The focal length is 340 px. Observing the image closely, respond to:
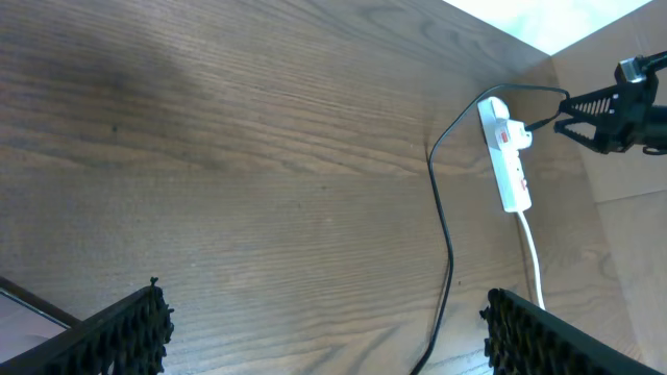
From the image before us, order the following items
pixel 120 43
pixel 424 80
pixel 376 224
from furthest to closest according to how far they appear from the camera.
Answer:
1. pixel 424 80
2. pixel 376 224
3. pixel 120 43

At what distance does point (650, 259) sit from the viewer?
0.790 m

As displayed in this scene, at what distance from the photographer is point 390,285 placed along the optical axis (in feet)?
1.310

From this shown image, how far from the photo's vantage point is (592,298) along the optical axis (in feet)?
2.353

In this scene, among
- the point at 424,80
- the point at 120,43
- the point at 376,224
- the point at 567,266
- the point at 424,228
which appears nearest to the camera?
the point at 120,43

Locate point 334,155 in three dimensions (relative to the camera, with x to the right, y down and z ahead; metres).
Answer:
(-0.003, -0.038, 0.399)

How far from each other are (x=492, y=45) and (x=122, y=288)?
80.6 cm

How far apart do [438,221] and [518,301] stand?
407 millimetres

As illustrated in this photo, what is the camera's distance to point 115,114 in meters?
0.275

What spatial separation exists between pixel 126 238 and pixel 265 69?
0.220 metres

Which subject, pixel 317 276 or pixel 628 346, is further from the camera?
pixel 628 346

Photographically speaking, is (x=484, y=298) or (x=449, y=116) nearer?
(x=484, y=298)

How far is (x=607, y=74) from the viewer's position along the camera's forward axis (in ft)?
2.726

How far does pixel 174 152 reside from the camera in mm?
294

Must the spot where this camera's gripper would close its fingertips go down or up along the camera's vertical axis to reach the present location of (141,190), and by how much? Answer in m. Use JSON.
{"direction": "up", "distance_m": 0.032}

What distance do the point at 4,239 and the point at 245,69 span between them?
243mm

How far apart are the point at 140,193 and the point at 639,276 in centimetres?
105.8

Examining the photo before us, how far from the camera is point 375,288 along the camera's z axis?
38.6 centimetres

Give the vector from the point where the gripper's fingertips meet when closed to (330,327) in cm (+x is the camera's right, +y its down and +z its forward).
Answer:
(-0.4, 10.7, 24.6)

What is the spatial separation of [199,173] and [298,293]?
0.480 feet

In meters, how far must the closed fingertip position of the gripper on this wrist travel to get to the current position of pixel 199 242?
0.225

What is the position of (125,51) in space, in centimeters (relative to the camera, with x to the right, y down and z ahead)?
(-18.3, -11.9, 29.1)

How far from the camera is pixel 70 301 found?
23.0cm

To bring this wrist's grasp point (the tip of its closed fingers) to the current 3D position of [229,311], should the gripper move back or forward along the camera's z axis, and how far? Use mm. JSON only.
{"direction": "forward", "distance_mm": 193}

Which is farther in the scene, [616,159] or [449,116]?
[616,159]

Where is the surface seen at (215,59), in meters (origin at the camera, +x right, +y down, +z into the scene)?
(-0.122, -0.129, 0.339)

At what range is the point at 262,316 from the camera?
0.304 m
